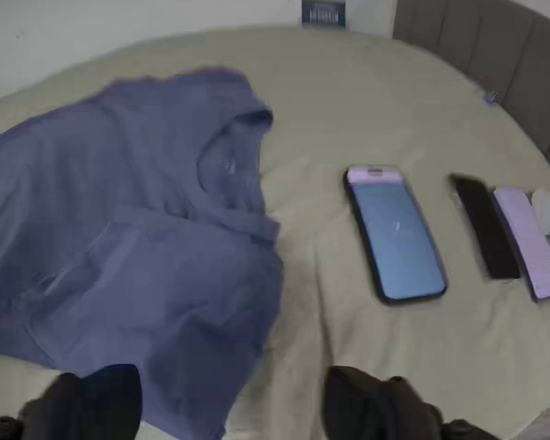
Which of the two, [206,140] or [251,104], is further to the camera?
[251,104]

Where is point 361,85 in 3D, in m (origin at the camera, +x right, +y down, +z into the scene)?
(0.161, -0.243, 0.422)

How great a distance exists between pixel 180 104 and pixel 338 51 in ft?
1.49

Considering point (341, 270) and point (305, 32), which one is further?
point (305, 32)

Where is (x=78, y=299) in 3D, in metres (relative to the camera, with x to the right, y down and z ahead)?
(-0.164, 0.063, 0.168)

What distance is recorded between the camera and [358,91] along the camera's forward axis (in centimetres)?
40.2

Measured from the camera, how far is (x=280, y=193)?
254 mm

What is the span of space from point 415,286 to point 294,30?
34.88 inches

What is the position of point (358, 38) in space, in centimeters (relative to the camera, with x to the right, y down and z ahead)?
(28.8, -59.0, 70.2)

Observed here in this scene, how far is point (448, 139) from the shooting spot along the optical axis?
34.0 cm

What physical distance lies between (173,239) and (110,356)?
4.64 inches

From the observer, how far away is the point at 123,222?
0.748ft

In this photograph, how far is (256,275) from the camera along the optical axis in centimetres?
20.2

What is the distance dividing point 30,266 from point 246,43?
697mm

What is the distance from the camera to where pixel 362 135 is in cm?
32.2

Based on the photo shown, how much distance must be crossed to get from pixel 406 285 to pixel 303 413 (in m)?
0.13

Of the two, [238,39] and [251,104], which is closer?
[251,104]

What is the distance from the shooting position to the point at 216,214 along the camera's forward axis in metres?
0.22

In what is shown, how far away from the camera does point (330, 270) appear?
0.21 metres

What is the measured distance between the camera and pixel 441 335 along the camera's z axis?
178 millimetres

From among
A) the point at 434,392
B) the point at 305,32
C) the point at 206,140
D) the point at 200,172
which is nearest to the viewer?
the point at 434,392

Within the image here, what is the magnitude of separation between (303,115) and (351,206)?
16.2cm

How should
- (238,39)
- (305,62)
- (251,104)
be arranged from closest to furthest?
1. (251,104)
2. (305,62)
3. (238,39)
